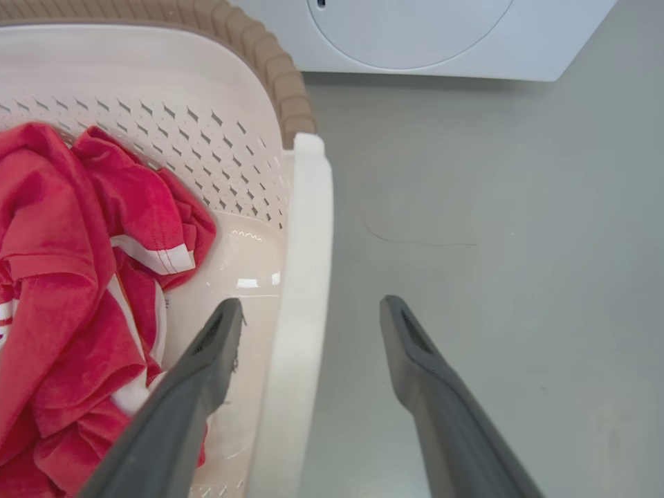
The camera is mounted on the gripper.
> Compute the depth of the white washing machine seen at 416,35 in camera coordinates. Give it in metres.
About 0.190 meters
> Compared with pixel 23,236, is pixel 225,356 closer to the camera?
Yes
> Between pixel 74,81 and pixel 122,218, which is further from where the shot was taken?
Pixel 122,218
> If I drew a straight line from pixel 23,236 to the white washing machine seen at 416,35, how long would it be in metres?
About 0.232 meters
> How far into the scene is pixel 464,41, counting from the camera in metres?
About 0.191 meters
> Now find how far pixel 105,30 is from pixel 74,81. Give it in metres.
About 0.045 meters
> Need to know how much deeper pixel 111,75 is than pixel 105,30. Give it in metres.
About 0.022 meters
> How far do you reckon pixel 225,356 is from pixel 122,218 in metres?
About 0.146 meters
